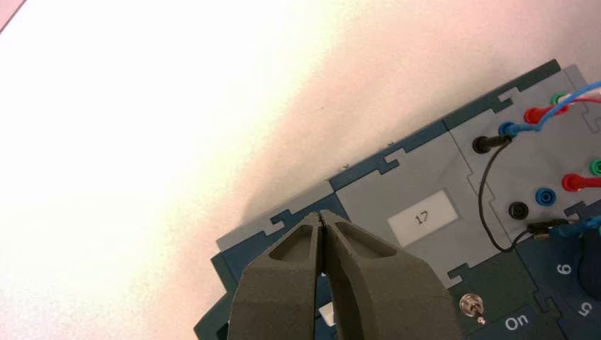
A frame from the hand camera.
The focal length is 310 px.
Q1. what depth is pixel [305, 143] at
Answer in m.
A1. 0.324

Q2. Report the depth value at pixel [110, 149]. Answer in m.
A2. 0.330

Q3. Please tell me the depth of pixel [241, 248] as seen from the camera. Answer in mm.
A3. 235

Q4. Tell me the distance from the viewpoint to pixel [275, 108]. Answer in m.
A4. 0.325

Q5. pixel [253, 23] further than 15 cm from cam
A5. yes

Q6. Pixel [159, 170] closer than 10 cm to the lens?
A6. no

